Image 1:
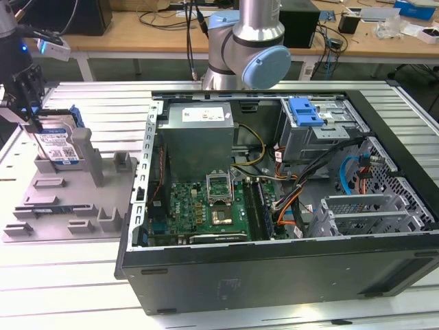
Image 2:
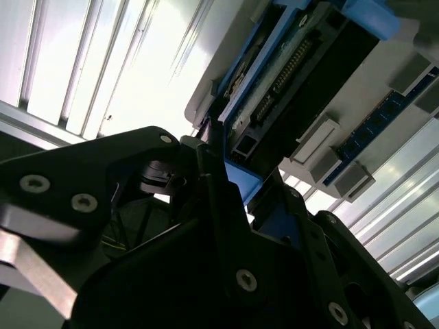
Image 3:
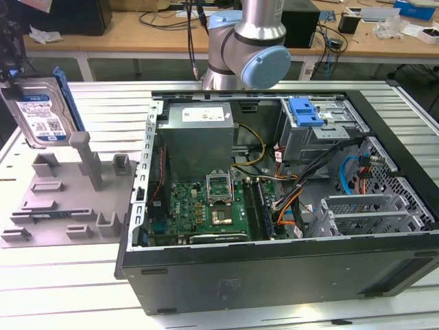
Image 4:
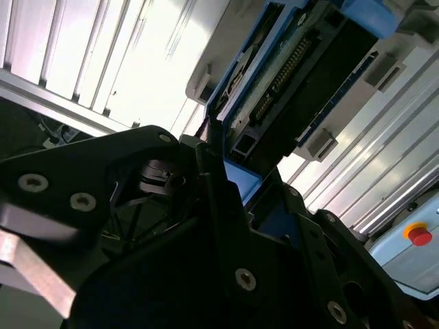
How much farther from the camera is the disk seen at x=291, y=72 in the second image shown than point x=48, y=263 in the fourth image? 1.7 inches.
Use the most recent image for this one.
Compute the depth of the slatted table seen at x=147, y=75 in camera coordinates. 13.0 inches.
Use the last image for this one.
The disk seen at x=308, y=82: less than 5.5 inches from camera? Yes.
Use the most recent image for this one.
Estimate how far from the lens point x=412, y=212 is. 16.4 inches.
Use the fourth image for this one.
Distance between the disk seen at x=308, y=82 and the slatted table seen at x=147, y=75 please 10.3 inches.
